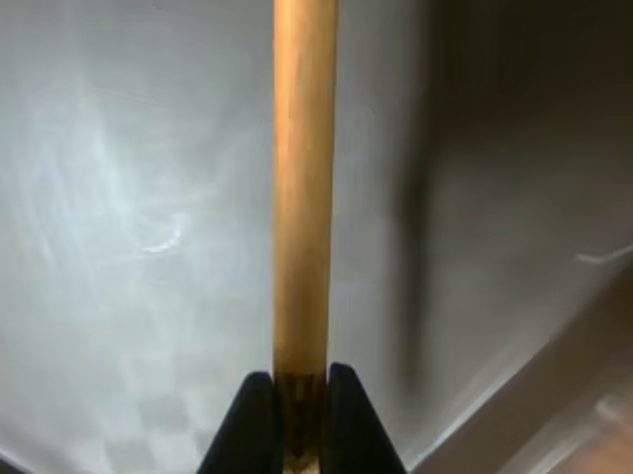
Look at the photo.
proximity winner the point at <53, 457> vs the point at <353, 257>:
point at <353, 257>
estimated depth of the point at <81, 361> (cm):
16
depth reading for the point at <559, 401> (cm):
15
camera range to the point at <545, 145> (cm):
13
